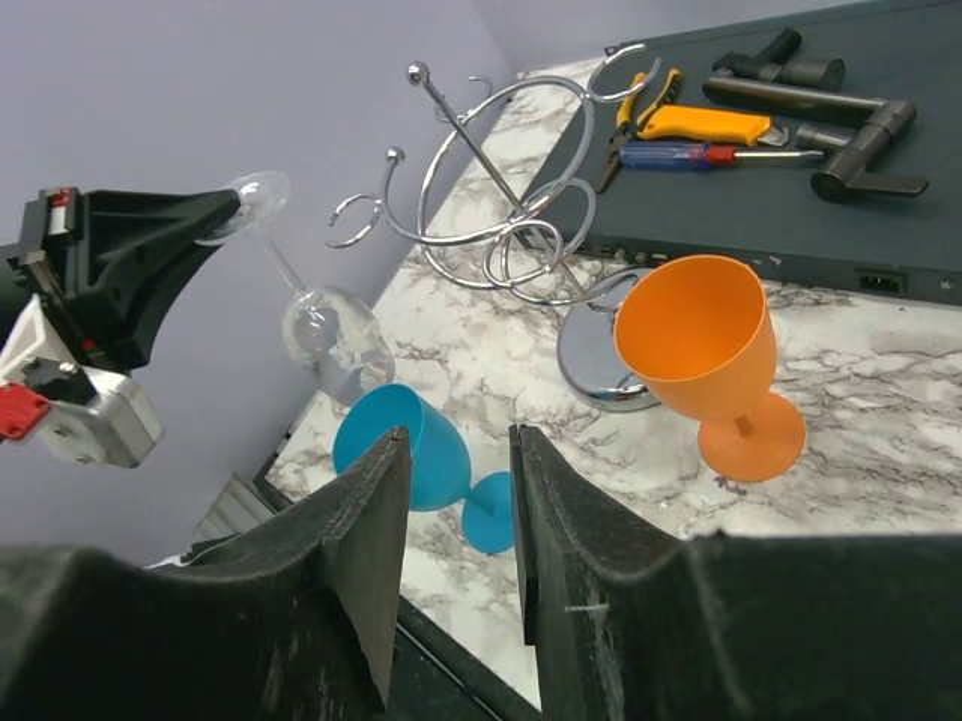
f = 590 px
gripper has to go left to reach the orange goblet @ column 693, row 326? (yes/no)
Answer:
no
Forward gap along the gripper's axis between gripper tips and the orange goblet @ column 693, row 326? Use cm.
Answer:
18.1
